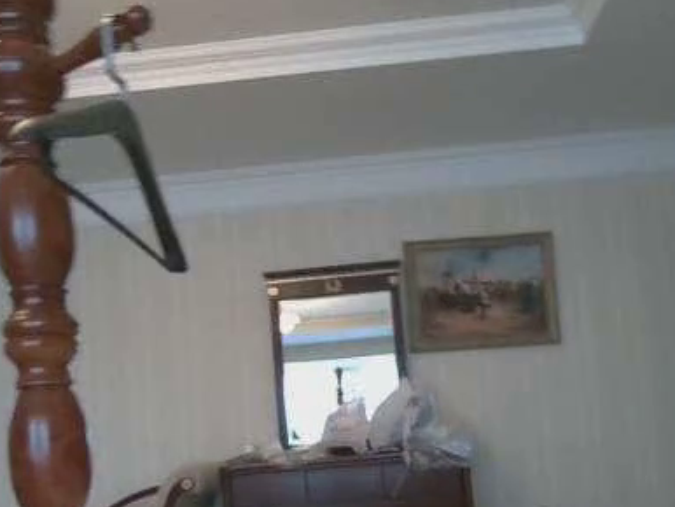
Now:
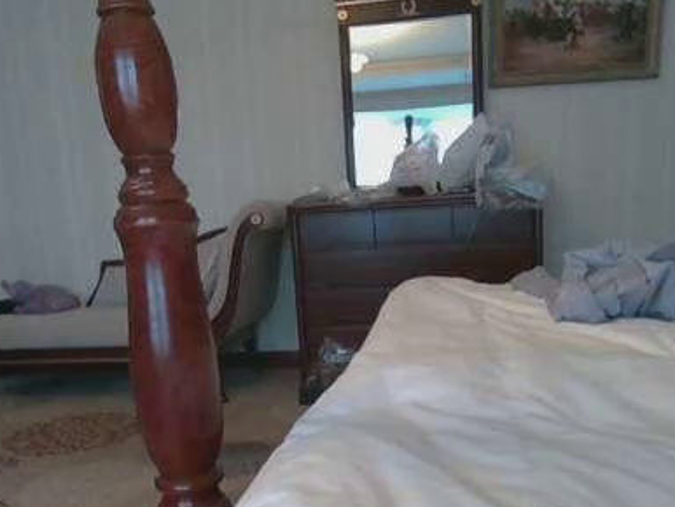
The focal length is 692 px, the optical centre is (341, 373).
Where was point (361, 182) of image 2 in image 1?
[292, 441]
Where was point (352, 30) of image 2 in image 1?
[282, 304]
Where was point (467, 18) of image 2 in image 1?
[386, 294]
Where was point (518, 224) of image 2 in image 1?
[447, 482]
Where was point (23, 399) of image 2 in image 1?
out of view
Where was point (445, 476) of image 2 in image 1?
out of view
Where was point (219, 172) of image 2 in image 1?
[152, 431]
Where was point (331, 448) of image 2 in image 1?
out of view
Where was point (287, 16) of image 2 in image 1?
[222, 292]
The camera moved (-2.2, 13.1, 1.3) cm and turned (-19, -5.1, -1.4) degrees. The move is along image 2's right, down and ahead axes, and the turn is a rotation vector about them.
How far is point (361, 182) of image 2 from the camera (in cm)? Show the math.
Match in image 1: (292, 441)
Lens distortion: small
Corrected for the turn = (292, 441) rotated by (19, 5.1, 1.4) degrees = (355, 208)
Shift in y = 208 − 182 = 26 px
Pixels from centre = 208 − 373 = -165 px
Depth = (focal length × move down − pixels from centre × move ahead) ÷ shift = (692 × 13.1 − (-165) × 1.3) ÷ 26 = (9065.2 − (-214.5)) ÷ 26 = 9279.7 ÷ 26 = 356.9 cm
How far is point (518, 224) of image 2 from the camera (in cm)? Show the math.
Match in image 1: (447, 482)
Lens distortion: small
Corrected for the turn = (447, 482) rotated by (19, 5.1, 1.4) degrees = (512, 254)
Shift in y = 254 − 224 = 30 px
Pixels from centre = 254 − 373 = -119 px
Depth = (focal length × move down − pixels from centre × move ahead) ÷ shift = (692 × 13.1 − (-119) × 1.3) ÷ 30 = (9065.2 − (-154.7)) ÷ 30 = 9219.9 ÷ 30 = 307.3 cm
